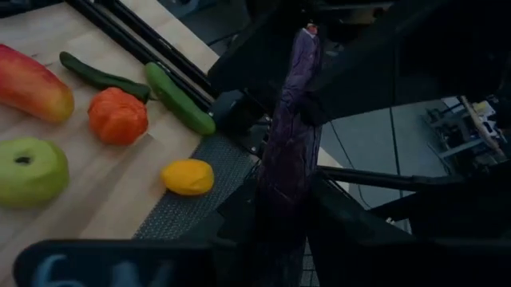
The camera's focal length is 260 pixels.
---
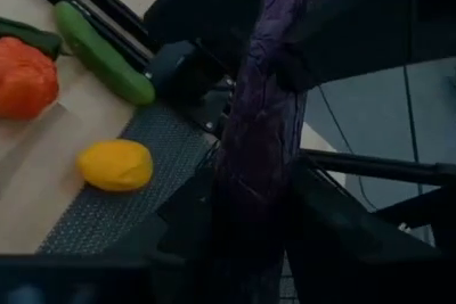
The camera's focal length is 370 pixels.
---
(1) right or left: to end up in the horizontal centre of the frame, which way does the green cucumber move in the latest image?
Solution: right
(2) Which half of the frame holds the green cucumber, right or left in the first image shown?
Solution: left
